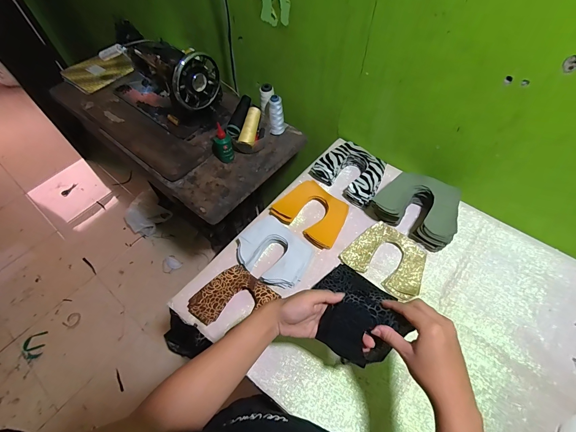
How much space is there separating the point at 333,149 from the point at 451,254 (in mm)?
373

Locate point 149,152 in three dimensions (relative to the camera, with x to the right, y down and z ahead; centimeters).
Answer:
(-38.8, -17.8, 81.9)

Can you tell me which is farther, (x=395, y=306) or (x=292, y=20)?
(x=292, y=20)

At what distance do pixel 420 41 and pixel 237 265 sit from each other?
22.06 inches

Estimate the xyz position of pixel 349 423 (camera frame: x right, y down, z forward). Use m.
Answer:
(0.102, 0.346, 0.487)

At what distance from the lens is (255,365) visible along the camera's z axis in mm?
537

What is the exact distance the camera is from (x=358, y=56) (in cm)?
66.6

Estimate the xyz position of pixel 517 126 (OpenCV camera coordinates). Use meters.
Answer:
(0.416, -0.162, 0.546)

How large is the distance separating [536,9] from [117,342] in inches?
65.30

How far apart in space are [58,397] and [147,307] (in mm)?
471

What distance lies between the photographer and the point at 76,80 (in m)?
1.06

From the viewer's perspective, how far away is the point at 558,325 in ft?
1.86

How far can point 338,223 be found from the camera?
0.69 meters

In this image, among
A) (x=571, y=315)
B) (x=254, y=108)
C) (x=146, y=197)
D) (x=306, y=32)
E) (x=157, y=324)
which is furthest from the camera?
(x=146, y=197)

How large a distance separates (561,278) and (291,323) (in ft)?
1.94

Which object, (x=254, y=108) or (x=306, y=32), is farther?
(x=254, y=108)

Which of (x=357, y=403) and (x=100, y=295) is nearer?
(x=357, y=403)

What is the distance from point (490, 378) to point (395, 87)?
23.37 inches

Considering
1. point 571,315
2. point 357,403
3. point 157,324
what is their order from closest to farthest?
1. point 357,403
2. point 571,315
3. point 157,324

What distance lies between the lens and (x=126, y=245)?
154.4cm

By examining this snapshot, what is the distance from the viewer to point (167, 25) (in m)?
1.07

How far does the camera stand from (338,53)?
69.5cm

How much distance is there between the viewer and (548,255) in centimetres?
64.3
